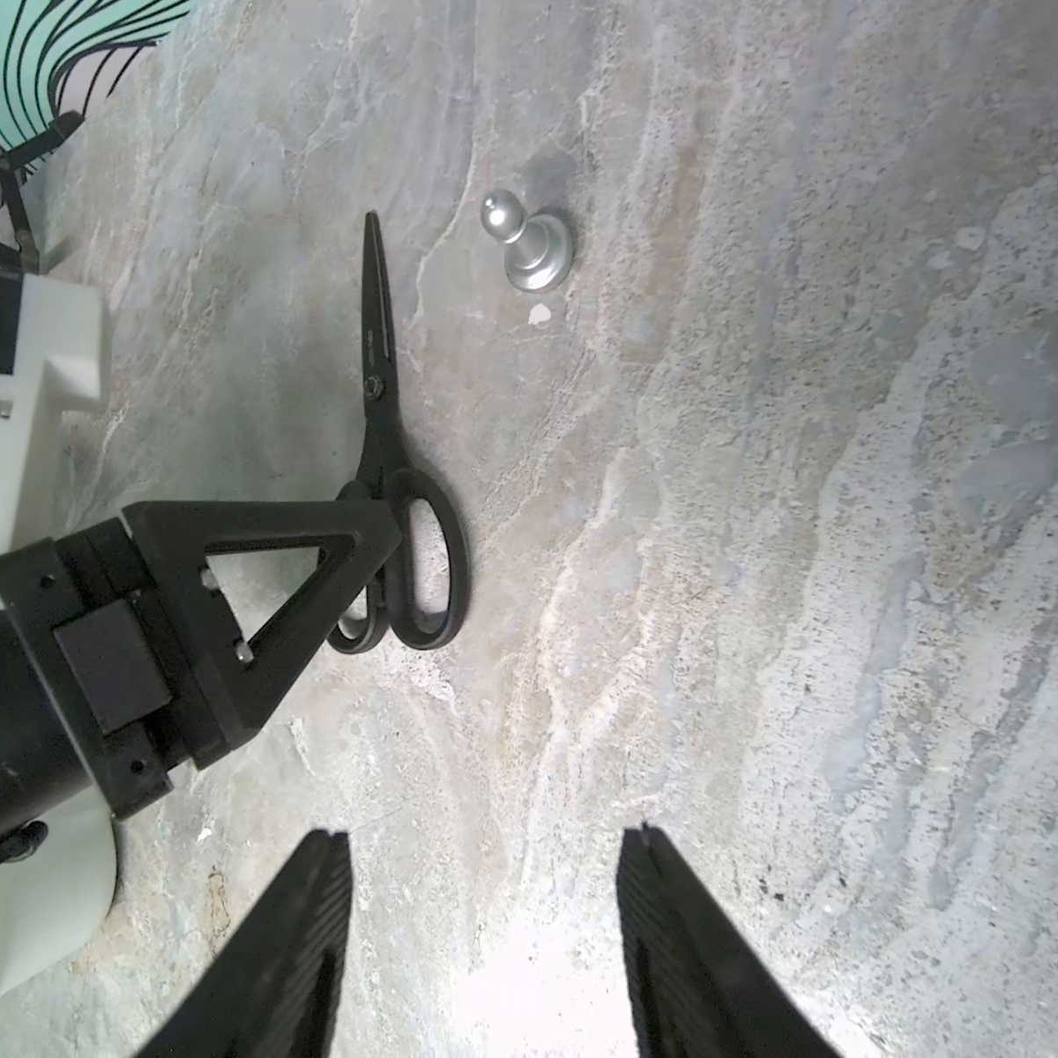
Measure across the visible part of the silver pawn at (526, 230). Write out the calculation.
Actual size: about 3.6 cm
Endpoints: (508, 192), (554, 286)
Apparent size = sqrt((554 - 508)^2 + (286 - 192)^2) = 105 px
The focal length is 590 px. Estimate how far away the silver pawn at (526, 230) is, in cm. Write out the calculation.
Distance = focal length * actual size / apparent size = 590 * 3.6 / 105 = 20.2 cm
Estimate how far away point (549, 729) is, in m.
0.204
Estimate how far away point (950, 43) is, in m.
0.161
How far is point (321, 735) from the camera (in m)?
0.254
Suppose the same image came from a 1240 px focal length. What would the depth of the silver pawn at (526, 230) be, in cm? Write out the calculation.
Distance = focal length * actual size / apparent size = 1240 * 3.6 / 105 = 42.5 cm
